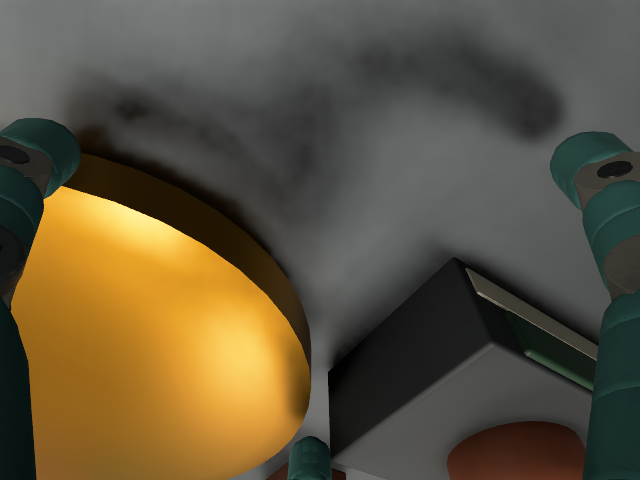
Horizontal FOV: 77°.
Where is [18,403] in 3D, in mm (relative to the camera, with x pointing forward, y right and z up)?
(66, -49, -26)

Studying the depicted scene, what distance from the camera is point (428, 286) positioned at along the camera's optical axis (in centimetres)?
20.3

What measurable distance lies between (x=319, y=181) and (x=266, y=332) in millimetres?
70

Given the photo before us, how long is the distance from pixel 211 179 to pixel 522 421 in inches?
7.00

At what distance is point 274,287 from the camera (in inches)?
7.06

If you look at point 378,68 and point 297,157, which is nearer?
point 378,68

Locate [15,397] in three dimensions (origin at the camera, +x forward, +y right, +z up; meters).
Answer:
(0.066, -0.049, -0.026)

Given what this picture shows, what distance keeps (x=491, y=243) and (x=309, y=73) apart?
0.116m

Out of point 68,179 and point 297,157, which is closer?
point 68,179

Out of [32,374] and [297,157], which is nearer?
[297,157]

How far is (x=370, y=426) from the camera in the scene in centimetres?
19.2

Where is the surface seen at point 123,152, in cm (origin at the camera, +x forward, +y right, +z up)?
(16.6, -8.0, 3.6)

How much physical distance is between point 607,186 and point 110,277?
0.168 meters

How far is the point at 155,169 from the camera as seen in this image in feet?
0.559

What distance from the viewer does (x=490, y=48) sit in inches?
5.68

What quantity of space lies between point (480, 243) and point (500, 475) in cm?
10.1

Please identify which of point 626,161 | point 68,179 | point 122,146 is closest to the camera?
point 626,161

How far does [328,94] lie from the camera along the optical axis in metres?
0.153

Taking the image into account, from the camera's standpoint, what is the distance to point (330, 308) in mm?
219

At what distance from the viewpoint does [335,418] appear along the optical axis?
0.220 metres

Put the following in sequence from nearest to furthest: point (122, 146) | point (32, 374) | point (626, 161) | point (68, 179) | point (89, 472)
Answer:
point (626, 161), point (68, 179), point (122, 146), point (32, 374), point (89, 472)

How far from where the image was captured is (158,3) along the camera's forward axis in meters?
0.135
